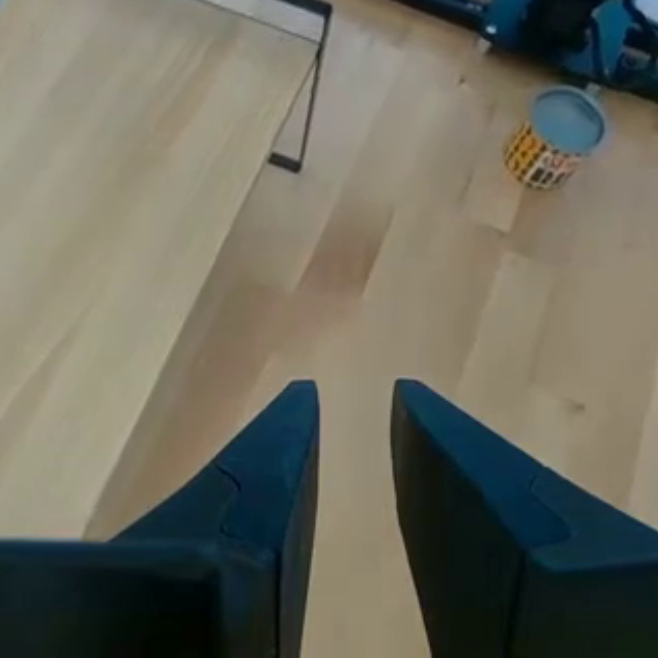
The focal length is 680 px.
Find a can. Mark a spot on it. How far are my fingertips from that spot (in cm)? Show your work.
Where the fingertips would meet: pixel (350, 409), depth ~ 11.0 cm
Can: pixel (553, 146), depth ~ 52.8 cm
Ahead = object depth - fingertip depth = 52.8 - 11.0 = 41.8 cm
Right of the fingertips ~ 19.9 cm
Down from the fingertips ~ -13.3 cm
Distance = sqrt(ahead**2 + right**2 + down**2) = sqrt(41.8**2 + 19.9**2 + (-13.3)**2) = 48.2 cm
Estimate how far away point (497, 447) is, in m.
0.080
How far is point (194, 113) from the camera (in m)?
0.400
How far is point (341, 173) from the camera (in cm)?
56.6
